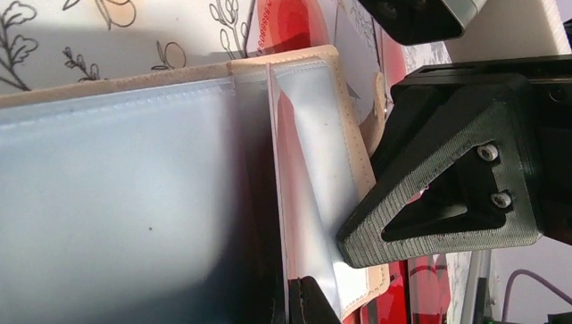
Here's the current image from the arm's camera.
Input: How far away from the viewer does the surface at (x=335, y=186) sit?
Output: Approx. 139 mm
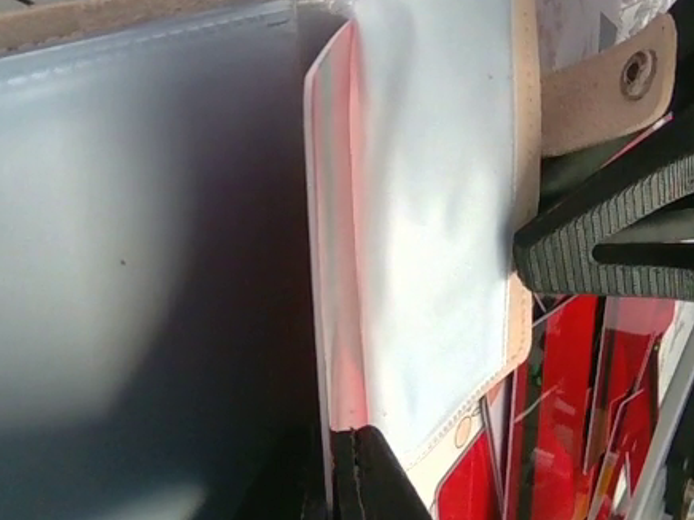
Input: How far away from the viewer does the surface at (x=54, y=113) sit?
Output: Approx. 69 mm
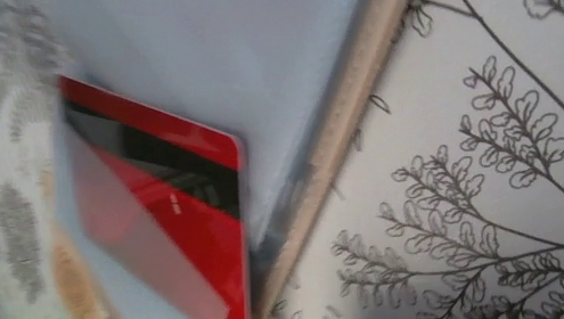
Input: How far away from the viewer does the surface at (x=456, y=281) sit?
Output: Approx. 79 mm
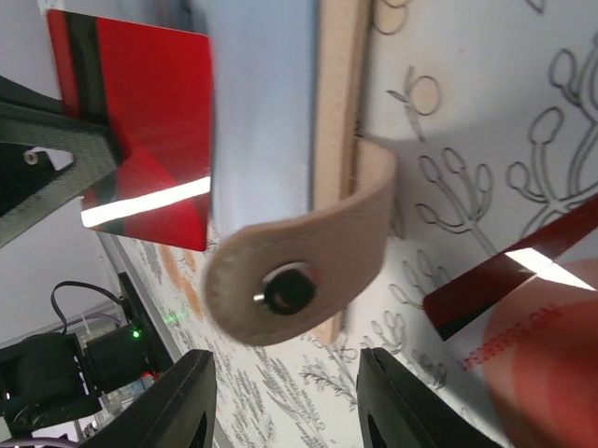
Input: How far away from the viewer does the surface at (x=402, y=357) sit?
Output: Approx. 101 mm
